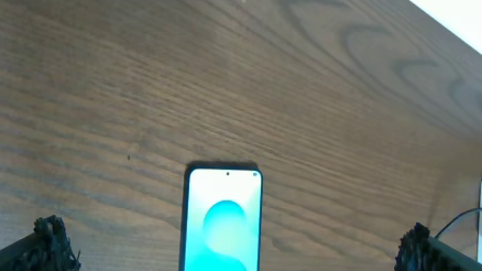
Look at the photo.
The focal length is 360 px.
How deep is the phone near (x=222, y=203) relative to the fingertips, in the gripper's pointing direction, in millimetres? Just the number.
174
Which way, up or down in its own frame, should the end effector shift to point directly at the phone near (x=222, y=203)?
down
